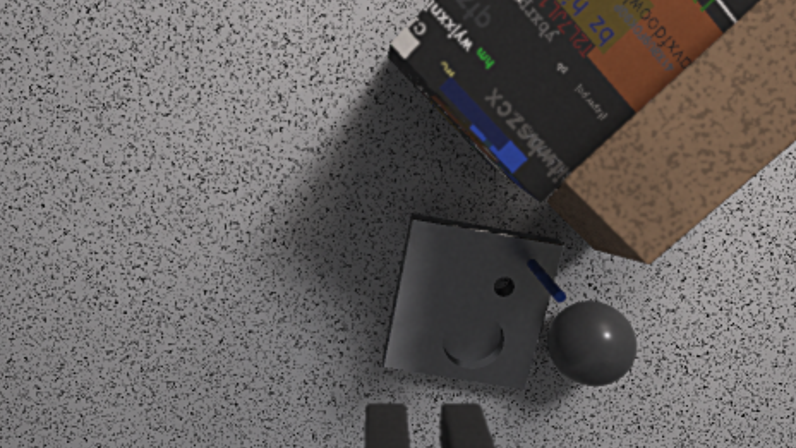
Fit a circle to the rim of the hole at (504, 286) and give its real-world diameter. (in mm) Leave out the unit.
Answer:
10
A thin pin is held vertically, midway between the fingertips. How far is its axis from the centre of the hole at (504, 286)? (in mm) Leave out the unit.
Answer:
57
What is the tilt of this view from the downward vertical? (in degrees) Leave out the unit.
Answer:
14
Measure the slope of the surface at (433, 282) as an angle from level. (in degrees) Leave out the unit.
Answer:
0
